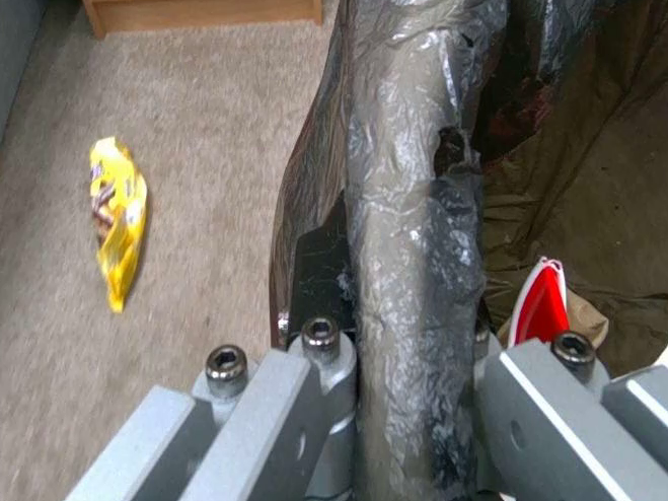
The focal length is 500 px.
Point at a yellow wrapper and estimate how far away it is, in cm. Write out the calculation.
Pixel: (119, 216)
Edge pixels: (96, 224), (146, 224)
Size in pixels = 146 - 96 = 50 px
True size ~ 6.7 cm
Distance from the camera = focal length * true size / size in pixels = 500 * 6.7 / 50 = 67.0 cm
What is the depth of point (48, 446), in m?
0.51
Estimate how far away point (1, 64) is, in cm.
74.3
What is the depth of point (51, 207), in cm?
66.9
